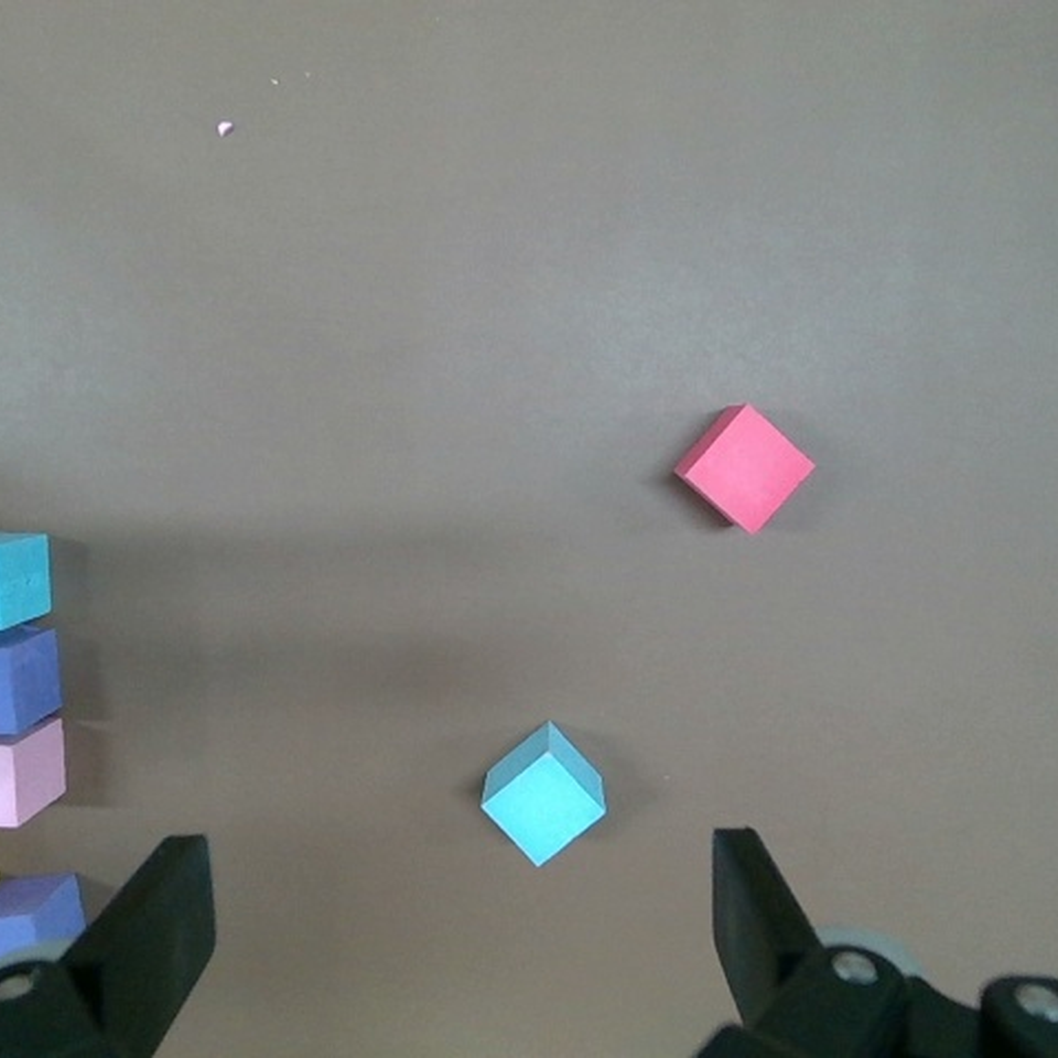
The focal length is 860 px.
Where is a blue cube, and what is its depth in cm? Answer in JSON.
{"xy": [543, 794], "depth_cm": 57.0}
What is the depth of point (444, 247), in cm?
58.4
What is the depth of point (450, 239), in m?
0.583
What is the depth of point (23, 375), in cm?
60.6
